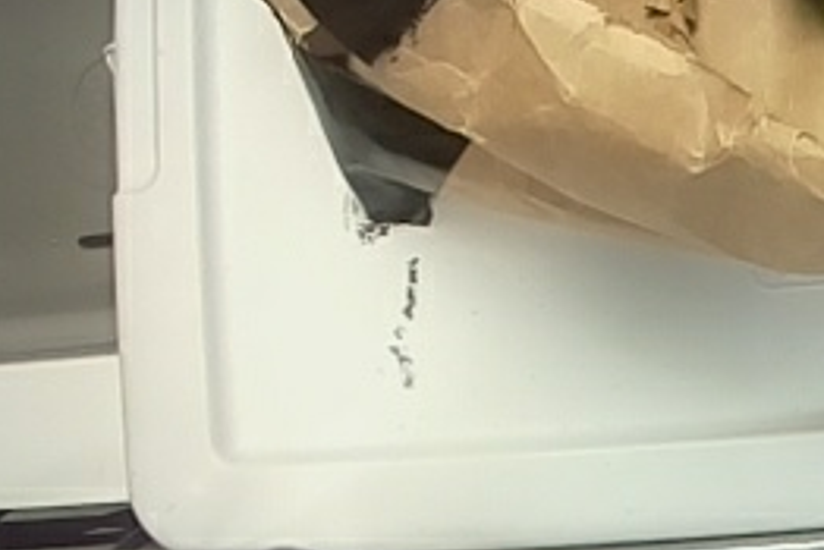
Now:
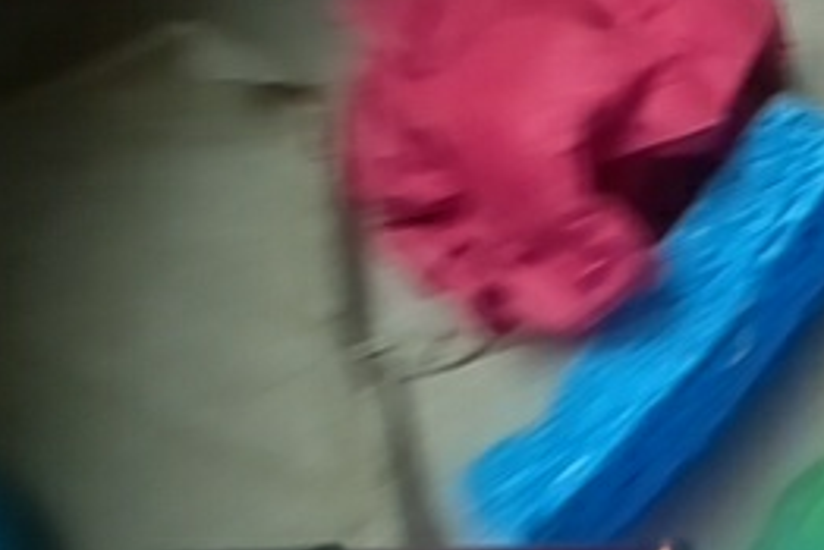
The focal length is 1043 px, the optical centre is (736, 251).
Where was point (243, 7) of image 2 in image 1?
out of view
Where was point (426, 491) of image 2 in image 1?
out of view
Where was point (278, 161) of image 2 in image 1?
out of view
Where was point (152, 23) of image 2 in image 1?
out of view
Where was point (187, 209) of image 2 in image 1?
out of view
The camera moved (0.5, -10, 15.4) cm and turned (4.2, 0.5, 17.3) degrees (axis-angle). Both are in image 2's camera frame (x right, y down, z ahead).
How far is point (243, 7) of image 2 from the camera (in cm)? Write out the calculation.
Same point in image 1: out of view, so can't triangulate
Depth by eye ≈ 15.9 cm
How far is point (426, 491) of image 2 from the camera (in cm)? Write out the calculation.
Same point in image 1: out of view, so can't triangulate
Depth by eye ≈ 14.8 cm
